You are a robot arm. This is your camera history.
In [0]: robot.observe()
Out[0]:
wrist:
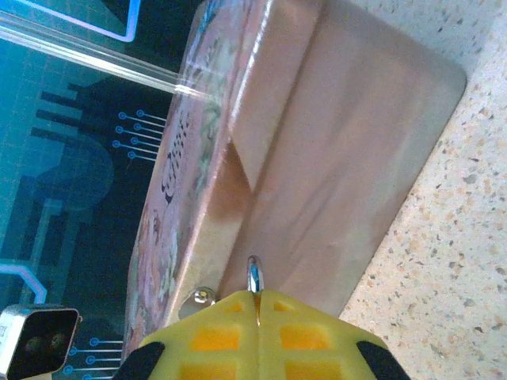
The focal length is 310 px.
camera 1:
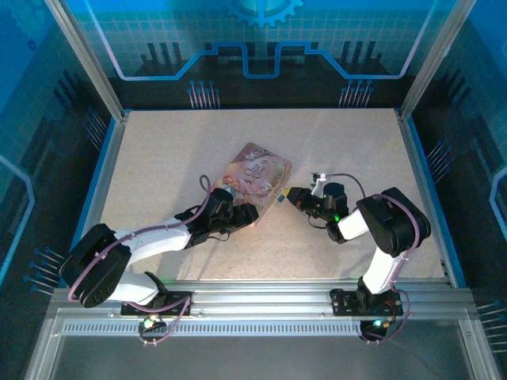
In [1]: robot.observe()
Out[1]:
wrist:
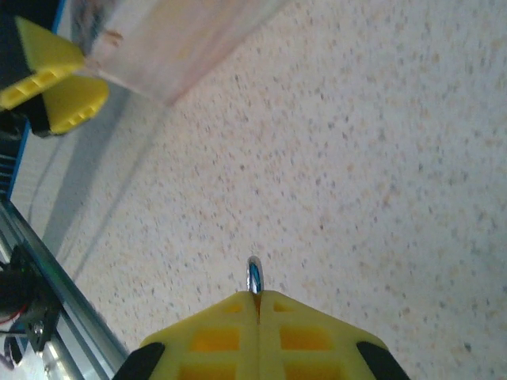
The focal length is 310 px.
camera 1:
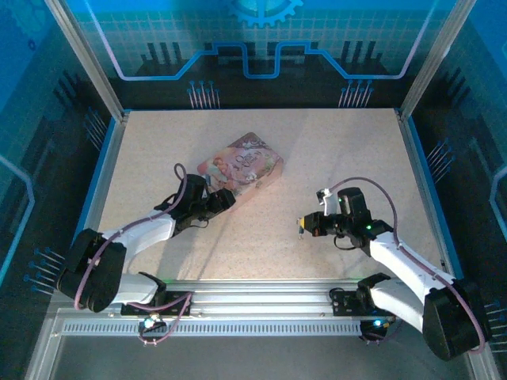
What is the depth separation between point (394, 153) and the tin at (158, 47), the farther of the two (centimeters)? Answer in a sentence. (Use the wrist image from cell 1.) Behind point (394, 153), at a greater camera distance, sits the tin at (158, 47), by 6.6 centimetres.
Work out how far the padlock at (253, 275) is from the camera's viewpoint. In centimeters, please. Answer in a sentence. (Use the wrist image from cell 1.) The z-distance from the camera to the padlock at (253, 275) is 9.7 centimetres.
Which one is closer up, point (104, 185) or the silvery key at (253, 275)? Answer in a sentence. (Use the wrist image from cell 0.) Between the silvery key at (253, 275) and point (104, 185), the nearer to the camera turns out to be the silvery key at (253, 275).
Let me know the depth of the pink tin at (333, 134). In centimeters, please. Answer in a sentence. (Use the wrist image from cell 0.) Relative to the camera, the pink tin at (333, 134) sits at a depth of 10.7 centimetres.
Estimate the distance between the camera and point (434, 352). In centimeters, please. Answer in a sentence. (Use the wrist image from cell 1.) Relative to the camera, point (434, 352) sits at a depth of 13.6 centimetres.
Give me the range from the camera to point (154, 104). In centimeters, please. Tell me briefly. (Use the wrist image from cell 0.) Along the camera's viewing axis, point (154, 104) is 80.1 centimetres out.
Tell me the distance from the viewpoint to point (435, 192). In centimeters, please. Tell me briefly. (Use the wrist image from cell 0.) The depth at point (435, 192) is 12.2 centimetres.
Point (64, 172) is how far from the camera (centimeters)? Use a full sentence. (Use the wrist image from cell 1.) The distance between the camera and point (64, 172) comes out to 44.0 centimetres.
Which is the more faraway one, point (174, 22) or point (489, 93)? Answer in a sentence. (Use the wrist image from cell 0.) Seen from the camera, of point (174, 22) and point (489, 93) the further one is point (174, 22).
